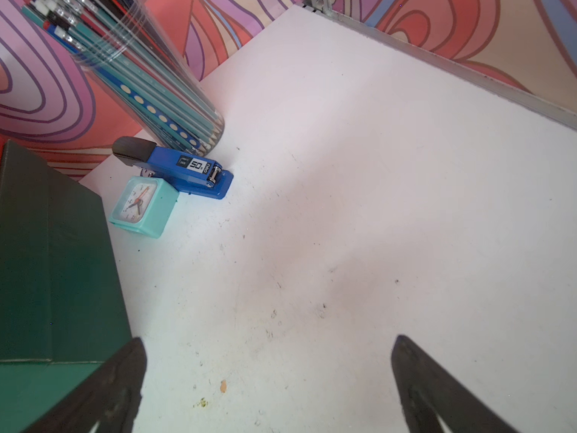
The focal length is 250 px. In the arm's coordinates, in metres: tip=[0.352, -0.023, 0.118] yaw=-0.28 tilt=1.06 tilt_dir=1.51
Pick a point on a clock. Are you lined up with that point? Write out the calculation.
Clock: pixel (141, 207)
Spot straight below the gripper: (327, 363)
Offset right in the picture ≈ -0.188 m
Offset up in the picture ≈ 0.143 m
Picture right, in the arm's axes = (cos(yaw), sin(yaw)) = (cos(-0.28), sin(-0.28)) = (0.961, -0.276)
Picture up, in the arm's axes = (-sin(yaw), cos(yaw)) = (0.276, 0.961)
Move = offset right × picture right + offset up × picture up = -0.188 × (0.961, -0.276) + 0.143 × (0.276, 0.961) = (-0.141, 0.189) m
New position = tip + move = (0.352, -0.023) + (-0.141, 0.189) = (0.211, 0.166) m
Length of the move = √((-0.141)² + 0.189²) = 0.236 m
Lined up (within 0.02 m)? 0.236 ≥ 0.02, so no
